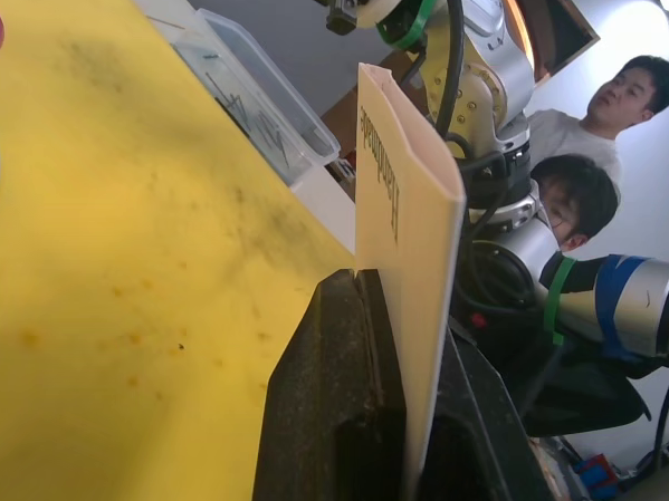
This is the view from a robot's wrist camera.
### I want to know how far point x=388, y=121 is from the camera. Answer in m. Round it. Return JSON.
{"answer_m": 0.07}

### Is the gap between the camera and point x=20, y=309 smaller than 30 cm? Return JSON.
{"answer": true}

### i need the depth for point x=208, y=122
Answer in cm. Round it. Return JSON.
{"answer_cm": 38}

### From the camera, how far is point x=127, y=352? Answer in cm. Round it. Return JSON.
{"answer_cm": 18}

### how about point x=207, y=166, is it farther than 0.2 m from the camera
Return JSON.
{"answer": true}

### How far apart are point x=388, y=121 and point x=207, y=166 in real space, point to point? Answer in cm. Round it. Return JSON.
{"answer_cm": 28}

